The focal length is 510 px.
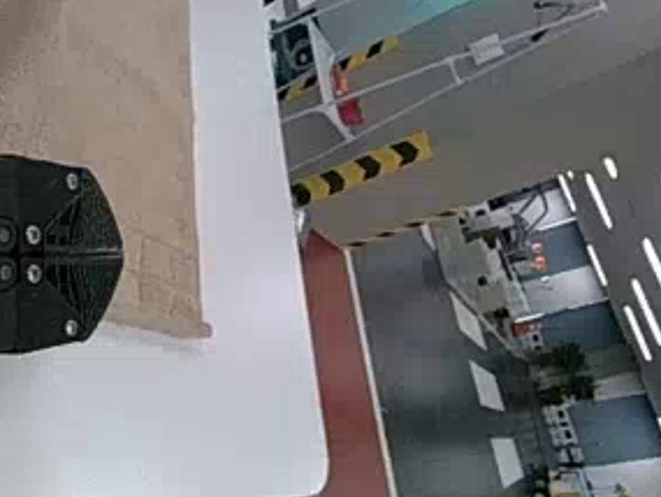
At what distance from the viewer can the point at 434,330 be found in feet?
17.238

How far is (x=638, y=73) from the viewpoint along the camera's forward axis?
2140 mm

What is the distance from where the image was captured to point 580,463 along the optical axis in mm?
13623

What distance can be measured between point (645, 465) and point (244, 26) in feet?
52.480

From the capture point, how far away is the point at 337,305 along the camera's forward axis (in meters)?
2.954

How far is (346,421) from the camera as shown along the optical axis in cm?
255.6

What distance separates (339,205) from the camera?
106.89 inches

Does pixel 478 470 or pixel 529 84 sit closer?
pixel 529 84

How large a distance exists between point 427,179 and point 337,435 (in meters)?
1.342

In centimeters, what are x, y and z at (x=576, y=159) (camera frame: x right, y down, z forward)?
(125.5, -45.9, 268.4)

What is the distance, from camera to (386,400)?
3.207m

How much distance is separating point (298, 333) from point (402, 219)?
2510 mm

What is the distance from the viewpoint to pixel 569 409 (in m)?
14.187

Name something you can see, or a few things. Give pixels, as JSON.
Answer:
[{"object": "towel", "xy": [128, 124]}]

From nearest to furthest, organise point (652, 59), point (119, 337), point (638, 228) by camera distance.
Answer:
1. point (119, 337)
2. point (652, 59)
3. point (638, 228)

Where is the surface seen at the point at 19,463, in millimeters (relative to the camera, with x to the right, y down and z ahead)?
(-149, 103, 227)

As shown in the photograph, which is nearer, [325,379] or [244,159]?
[244,159]

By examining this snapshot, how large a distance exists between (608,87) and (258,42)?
1.978 meters
